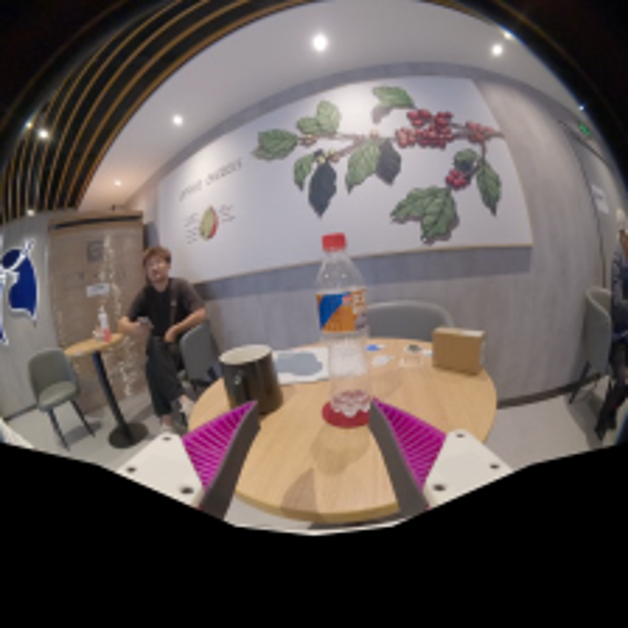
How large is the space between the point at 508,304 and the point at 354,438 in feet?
4.37

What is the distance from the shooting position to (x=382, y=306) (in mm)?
1234

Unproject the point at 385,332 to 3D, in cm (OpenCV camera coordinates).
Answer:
(36.5, 9.8, 122.1)

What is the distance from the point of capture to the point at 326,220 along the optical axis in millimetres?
1362

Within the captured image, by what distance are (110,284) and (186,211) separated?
1190 mm

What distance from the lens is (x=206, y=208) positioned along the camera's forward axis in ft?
5.64

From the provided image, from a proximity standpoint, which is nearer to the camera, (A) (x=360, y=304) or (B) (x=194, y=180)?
(A) (x=360, y=304)

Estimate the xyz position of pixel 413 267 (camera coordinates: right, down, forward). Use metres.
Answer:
(0.547, -0.249, 1.261)

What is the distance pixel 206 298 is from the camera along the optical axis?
6.416 feet

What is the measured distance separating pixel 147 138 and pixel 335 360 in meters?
2.47

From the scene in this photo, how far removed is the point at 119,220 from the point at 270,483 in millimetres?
3036

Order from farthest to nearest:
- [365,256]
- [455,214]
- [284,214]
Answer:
[284,214] → [365,256] → [455,214]

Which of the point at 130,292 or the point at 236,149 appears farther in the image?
the point at 130,292

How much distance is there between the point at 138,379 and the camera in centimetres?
214.6

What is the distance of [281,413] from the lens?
1.196ft

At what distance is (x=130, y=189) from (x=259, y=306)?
2571 mm

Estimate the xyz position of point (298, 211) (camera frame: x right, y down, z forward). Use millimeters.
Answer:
(-95, -620, 1415)

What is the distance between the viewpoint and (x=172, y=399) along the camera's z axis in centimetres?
132.0

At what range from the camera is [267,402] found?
36.5cm

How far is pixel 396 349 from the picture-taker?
0.57 m

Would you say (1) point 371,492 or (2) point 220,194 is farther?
(2) point 220,194

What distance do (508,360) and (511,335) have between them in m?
0.16

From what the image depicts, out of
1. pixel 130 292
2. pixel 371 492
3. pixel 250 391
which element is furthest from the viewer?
pixel 130 292
